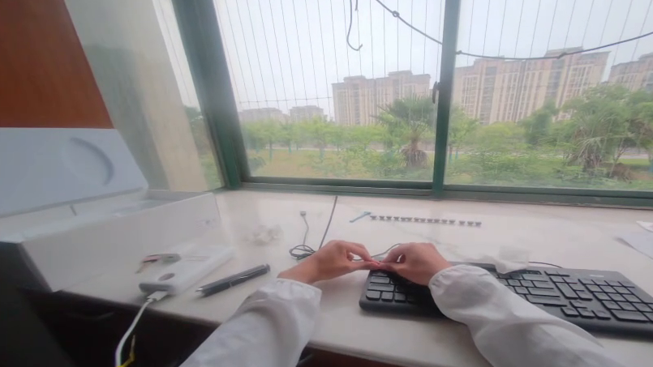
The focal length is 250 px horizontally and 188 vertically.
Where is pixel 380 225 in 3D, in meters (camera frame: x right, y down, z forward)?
(0.153, 0.155, 0.684)

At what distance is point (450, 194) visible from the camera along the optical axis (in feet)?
2.827

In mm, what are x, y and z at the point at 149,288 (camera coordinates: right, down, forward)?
(-280, 229, 471)

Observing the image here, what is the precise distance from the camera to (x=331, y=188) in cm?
119.5

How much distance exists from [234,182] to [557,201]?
1.385 meters

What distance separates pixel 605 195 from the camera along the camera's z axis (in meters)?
0.663

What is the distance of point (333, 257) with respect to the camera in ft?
1.354

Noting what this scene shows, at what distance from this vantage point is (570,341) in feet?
0.600

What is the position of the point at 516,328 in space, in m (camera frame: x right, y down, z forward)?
(0.193, 0.198, 0.209)

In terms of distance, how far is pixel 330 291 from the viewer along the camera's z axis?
42.5 cm

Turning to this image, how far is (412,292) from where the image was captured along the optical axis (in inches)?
13.62

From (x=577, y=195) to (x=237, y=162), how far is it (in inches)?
55.27

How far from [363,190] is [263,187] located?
0.500m

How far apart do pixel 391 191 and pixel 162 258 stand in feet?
2.555

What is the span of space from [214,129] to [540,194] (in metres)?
1.355

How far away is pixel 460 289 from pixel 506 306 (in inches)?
2.22

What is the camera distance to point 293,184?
1252 mm

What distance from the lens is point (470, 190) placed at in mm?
826
